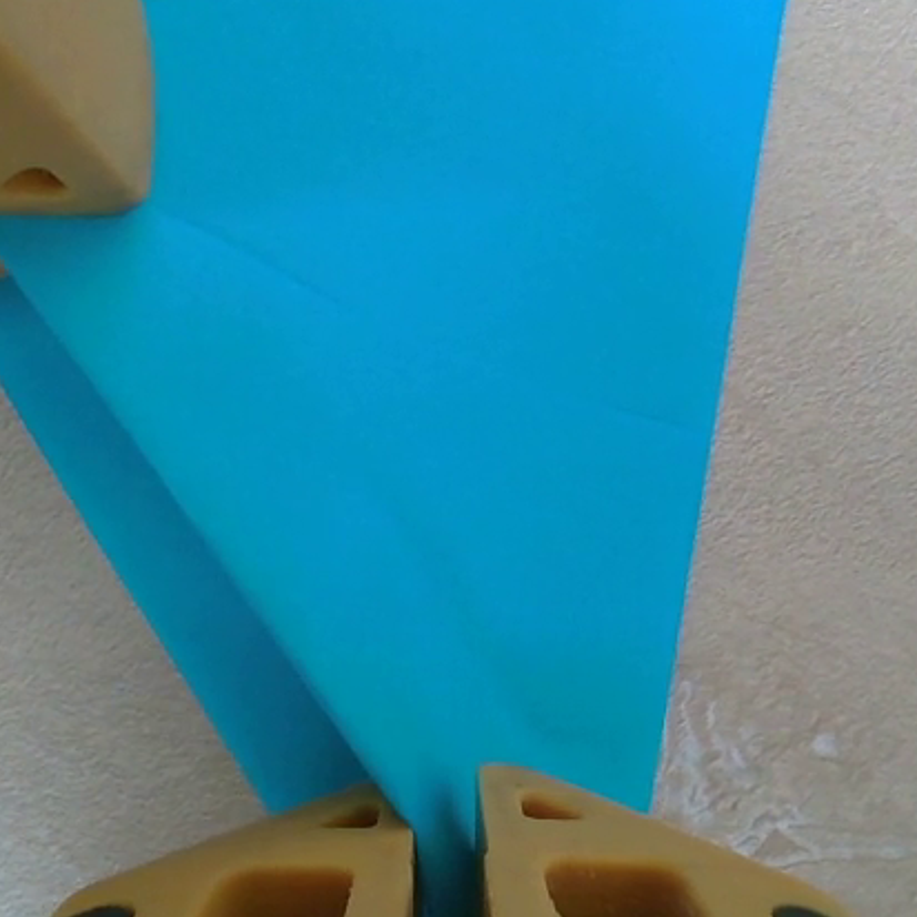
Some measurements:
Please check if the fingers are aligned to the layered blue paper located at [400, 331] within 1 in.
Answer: no
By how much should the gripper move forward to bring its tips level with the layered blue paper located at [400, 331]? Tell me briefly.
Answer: The layered blue paper located at [400, 331]: 1.3 in.
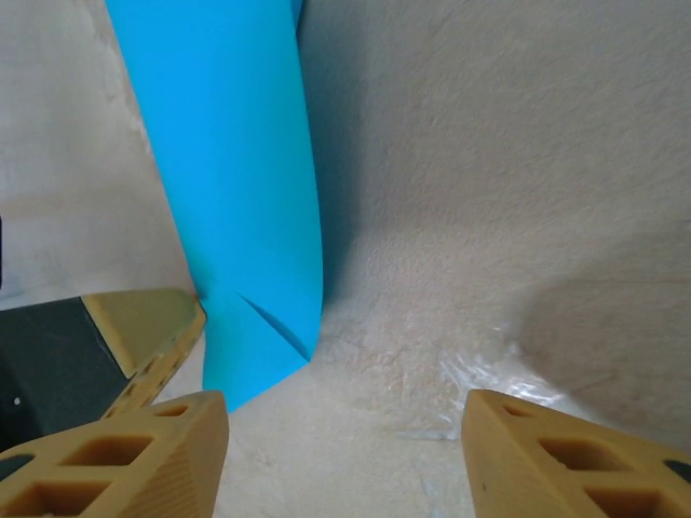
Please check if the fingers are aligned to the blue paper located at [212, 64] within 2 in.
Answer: no
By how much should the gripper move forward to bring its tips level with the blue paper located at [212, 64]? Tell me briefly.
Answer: The blue paper located at [212, 64]: 3.1 in.
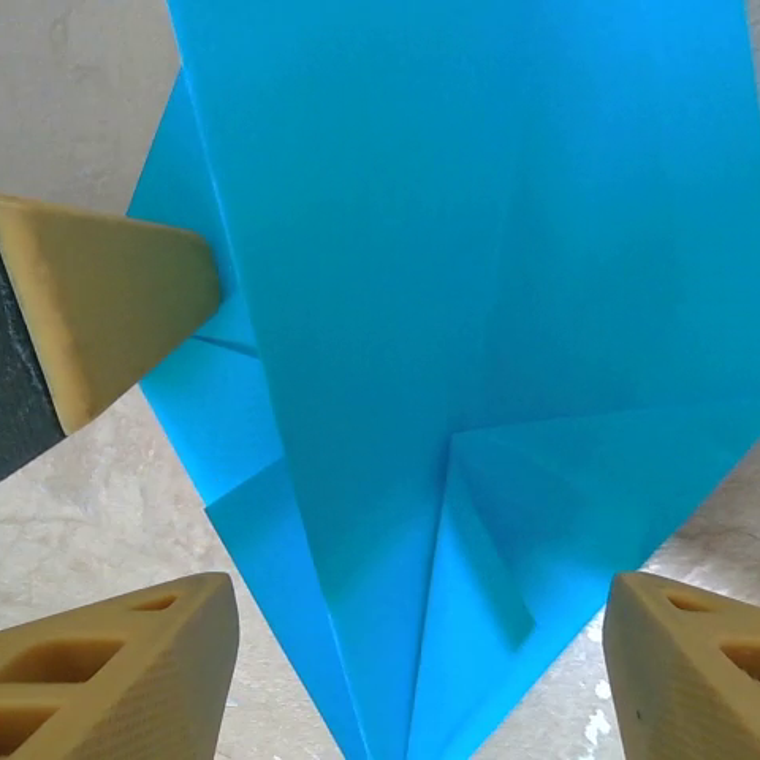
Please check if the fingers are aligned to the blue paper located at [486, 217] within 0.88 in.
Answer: no
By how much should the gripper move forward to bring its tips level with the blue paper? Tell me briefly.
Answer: The blue paper: 1.3 in.
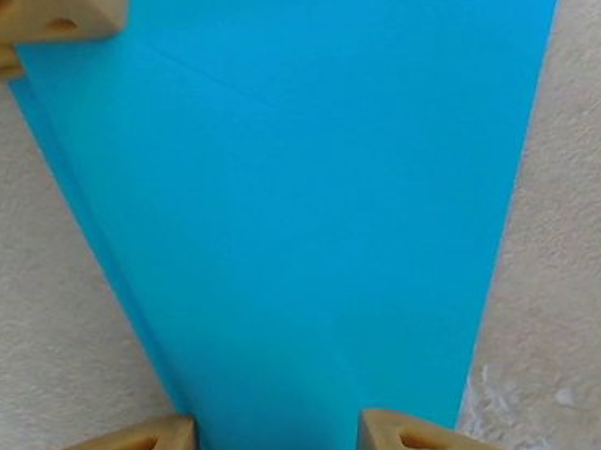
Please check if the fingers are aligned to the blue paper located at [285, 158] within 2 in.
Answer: yes
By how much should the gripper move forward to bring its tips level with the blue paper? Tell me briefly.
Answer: The blue paper: 1.6 in.
